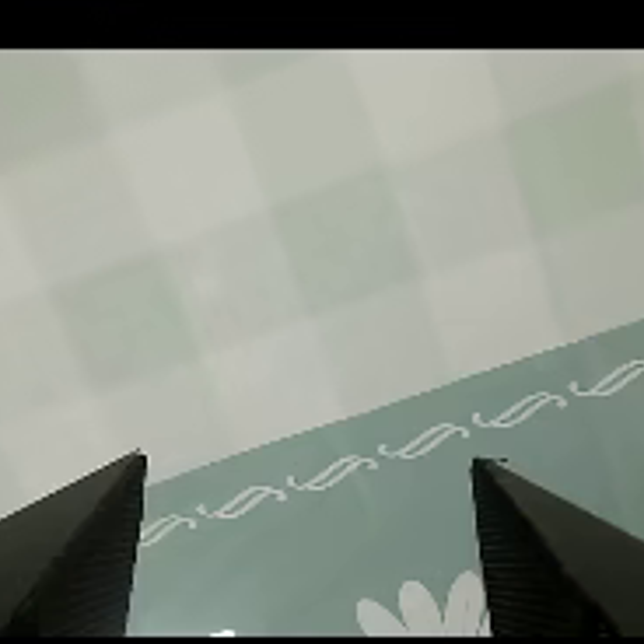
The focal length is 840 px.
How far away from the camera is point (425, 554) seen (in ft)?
1.014

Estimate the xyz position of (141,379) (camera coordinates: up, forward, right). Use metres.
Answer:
(-0.020, 0.286, -0.061)

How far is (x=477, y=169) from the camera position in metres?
0.268

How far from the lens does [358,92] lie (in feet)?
0.852

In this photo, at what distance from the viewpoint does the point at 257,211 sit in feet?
0.886

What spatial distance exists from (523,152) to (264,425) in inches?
4.91

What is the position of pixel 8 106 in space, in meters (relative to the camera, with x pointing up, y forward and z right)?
(0.065, 0.258, -0.095)

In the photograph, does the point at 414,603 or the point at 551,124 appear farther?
the point at 414,603

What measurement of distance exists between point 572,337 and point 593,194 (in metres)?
0.049

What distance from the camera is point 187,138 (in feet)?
0.861

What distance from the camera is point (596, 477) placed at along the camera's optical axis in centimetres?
30.2

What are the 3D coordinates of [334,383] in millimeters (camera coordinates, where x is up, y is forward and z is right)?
(-21, 288, 4)

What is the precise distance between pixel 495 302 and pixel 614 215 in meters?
0.047

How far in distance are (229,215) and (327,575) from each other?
139mm

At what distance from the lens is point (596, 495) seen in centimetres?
30.4

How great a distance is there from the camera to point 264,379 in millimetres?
287

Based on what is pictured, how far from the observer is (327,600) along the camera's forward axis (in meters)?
0.314

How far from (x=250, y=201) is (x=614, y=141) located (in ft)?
0.380

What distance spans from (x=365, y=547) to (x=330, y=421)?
0.053 meters
